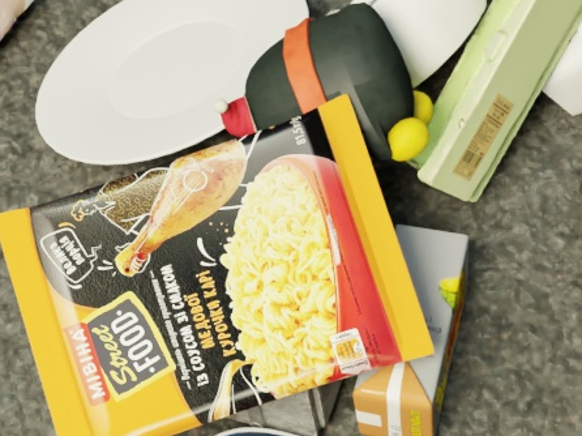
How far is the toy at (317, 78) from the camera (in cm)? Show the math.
Opposite edges: (223, 112), (413, 112)
Actual size ≈ 12.0 cm
Apparent size = 413 - 223 = 190 px
Focal length ≈ 1200 px
Distance from the camera = focal length × actual size / apparent size = 1200 × 12.0 / 190 = 75.8 cm
